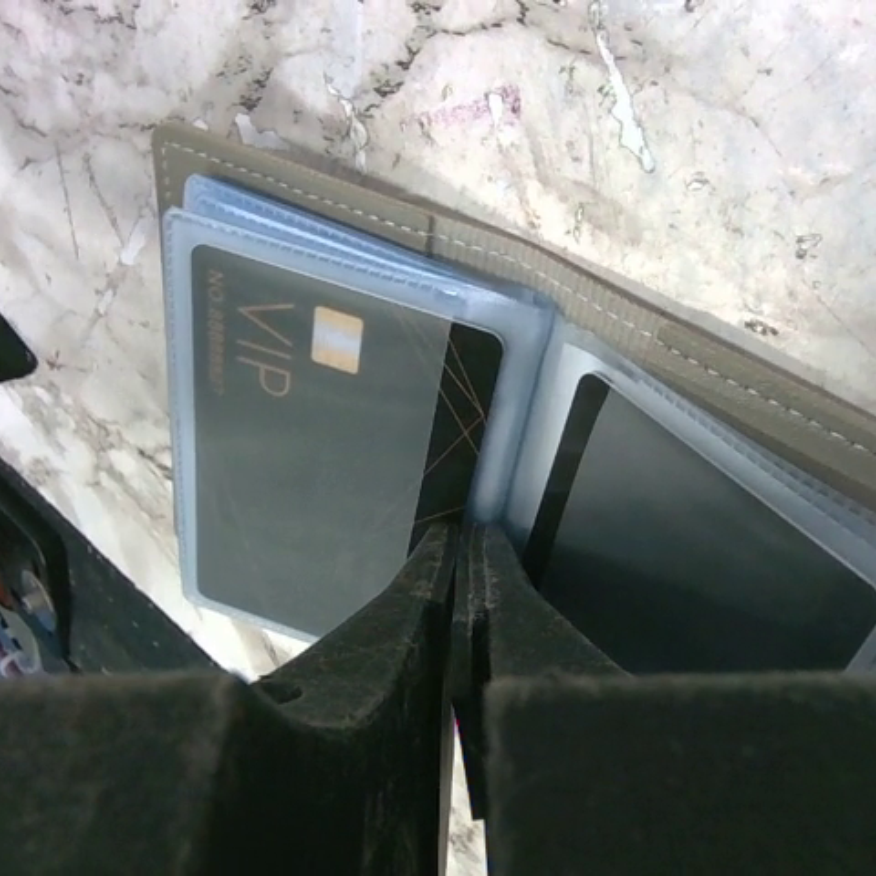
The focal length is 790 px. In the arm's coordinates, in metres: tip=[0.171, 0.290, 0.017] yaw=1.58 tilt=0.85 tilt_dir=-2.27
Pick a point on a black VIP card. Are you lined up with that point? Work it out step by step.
Black VIP card: pixel (344, 378)
Spot straight below the gripper: (493, 526)
Offset right in the picture ≈ -0.018 m
Offset up in the picture ≈ 0.031 m
Picture right, in the arm's axes = (cos(yaw), sin(yaw)) = (cos(1.58), sin(1.58)) = (-0.009, 1.000)
Picture up, in the arm's axes = (-sin(yaw), cos(yaw)) = (-1.000, -0.009)
Move = offset right * picture right + offset up * picture up = -0.018 * (-0.009, 1.000) + 0.031 * (-1.000, -0.009) = (-0.031, -0.018) m
Goal = tip + move = (0.171, 0.290) + (-0.031, -0.018) = (0.140, 0.272) m
Distance to move = sqrt((-0.031)^2 + (-0.018)^2) = 0.036 m
Lined up (within 0.02 m)? 0.036 >= 0.02, so no
